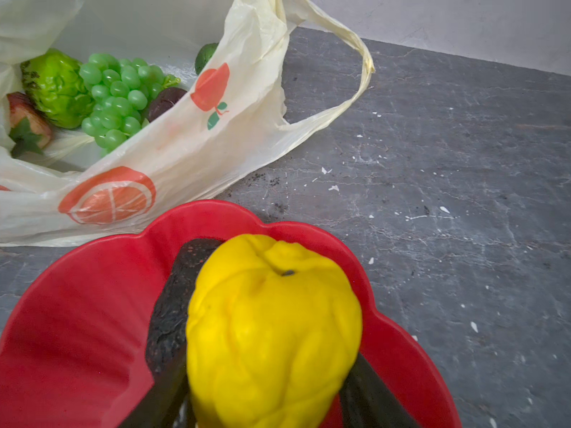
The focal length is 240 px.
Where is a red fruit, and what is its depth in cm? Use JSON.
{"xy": [211, 83], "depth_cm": 18.0}
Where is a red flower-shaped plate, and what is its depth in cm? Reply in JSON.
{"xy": [66, 373], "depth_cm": 14.9}
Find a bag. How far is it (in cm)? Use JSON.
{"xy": [226, 131], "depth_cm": 19.5}
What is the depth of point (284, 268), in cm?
8.5
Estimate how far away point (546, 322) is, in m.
0.189
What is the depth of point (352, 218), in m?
0.237
